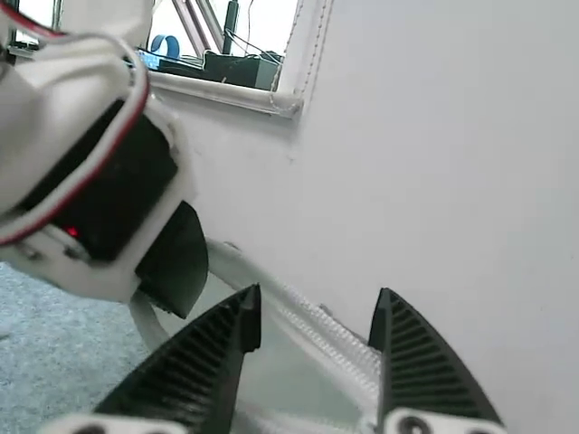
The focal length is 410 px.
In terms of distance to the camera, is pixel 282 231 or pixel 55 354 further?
pixel 282 231

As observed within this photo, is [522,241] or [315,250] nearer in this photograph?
[522,241]

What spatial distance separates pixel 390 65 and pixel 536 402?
1.242ft

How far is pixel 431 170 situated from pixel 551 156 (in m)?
0.11

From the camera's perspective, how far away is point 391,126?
1.566 ft

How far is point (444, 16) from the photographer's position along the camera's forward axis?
435 millimetres

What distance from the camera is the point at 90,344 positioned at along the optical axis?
0.37 meters

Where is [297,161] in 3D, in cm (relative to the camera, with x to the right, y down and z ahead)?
(-0.1, -8.0, 57.4)

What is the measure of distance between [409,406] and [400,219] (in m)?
0.40

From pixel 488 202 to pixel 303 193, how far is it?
0.24 meters

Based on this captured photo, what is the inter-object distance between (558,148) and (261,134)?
0.39m

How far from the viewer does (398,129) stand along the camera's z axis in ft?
1.54

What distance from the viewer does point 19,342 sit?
1.147 ft

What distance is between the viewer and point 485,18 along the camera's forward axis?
0.41 metres

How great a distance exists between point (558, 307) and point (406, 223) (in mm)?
163

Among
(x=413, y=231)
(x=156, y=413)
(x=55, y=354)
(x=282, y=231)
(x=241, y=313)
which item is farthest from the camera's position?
(x=282, y=231)

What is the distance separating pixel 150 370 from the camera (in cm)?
8.7

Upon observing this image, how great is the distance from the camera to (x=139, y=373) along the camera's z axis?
0.09 m

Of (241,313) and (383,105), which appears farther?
(383,105)

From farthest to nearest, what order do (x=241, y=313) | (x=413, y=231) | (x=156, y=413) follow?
(x=413, y=231), (x=241, y=313), (x=156, y=413)

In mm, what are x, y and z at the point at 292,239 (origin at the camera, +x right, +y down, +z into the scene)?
(-7, 30, 564)

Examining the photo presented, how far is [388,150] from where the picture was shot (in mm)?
479

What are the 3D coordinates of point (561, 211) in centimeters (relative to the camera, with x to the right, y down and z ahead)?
(23.6, -0.6, 36.6)
